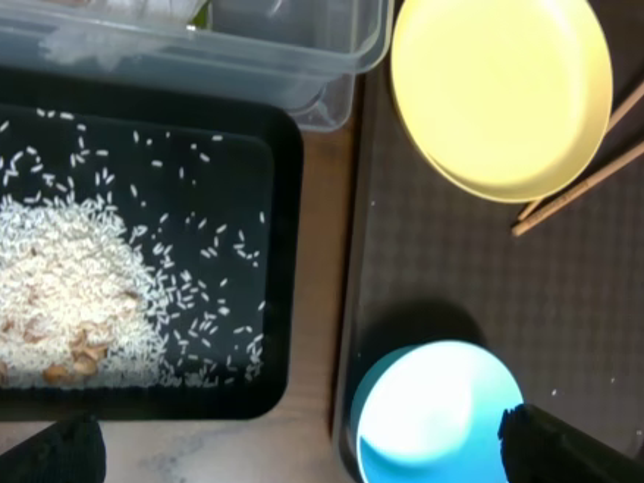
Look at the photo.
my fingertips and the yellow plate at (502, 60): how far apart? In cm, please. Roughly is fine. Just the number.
36

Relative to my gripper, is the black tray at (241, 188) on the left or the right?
left

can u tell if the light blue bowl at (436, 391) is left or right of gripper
right

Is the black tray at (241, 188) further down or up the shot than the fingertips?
up

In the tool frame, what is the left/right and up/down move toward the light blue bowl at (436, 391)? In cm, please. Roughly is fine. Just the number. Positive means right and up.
[10, -16]

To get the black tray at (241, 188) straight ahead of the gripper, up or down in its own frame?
down

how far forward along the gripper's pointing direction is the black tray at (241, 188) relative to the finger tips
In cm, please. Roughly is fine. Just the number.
24

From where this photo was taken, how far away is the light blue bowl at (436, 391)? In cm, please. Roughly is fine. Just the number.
34

